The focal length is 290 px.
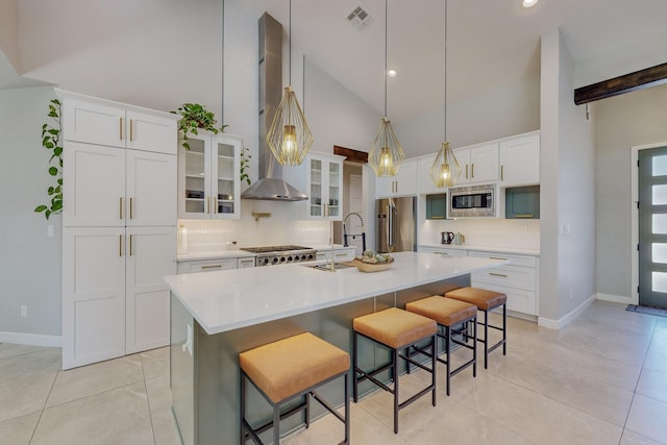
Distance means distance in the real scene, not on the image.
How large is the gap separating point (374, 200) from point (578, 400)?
4312mm

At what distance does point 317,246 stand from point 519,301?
3.07m

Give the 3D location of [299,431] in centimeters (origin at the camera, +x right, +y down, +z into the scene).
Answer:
(-22, 133, 184)

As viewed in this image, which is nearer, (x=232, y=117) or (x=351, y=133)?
(x=232, y=117)

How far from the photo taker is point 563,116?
362 cm

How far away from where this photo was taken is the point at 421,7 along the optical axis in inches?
141

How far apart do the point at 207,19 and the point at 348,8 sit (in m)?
1.97

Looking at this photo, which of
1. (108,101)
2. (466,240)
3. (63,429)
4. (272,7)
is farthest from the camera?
(466,240)

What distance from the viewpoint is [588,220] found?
460cm

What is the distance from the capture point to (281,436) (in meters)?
1.79

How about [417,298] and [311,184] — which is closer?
[417,298]

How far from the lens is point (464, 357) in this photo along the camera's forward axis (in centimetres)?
284

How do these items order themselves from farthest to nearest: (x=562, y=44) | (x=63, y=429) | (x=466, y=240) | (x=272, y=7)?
(x=466, y=240)
(x=272, y=7)
(x=562, y=44)
(x=63, y=429)

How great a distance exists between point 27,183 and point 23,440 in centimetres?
260

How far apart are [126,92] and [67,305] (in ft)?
7.95

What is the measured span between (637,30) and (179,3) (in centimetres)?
557

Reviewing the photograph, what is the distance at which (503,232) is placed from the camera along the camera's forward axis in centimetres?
464

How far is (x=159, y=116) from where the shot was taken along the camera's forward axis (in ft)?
10.2

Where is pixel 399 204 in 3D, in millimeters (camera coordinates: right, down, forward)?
(1266, -339, 5531)

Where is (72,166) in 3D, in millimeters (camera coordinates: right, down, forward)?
(-2413, -520, 2672)

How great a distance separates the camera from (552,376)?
2.51m

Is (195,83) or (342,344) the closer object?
(342,344)

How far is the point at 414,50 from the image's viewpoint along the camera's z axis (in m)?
4.26
